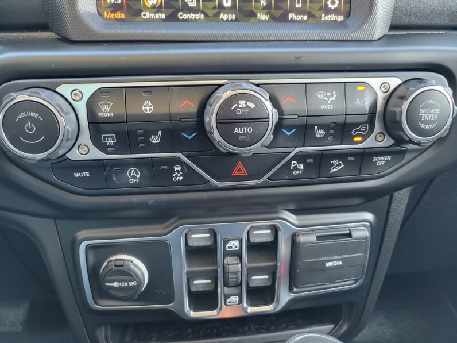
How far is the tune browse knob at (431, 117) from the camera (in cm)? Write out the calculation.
Edges: (429, 84), (428, 143)
Actual size ≈ 4.3 cm
Size in pixels = √((429 − 428)² + (143 − 84)²) = 59 px
Focal length ≈ 340 px
Distance from the camera = focal length × actual size / size in pixels = 340 × 4.3 / 59 = 24.8 cm
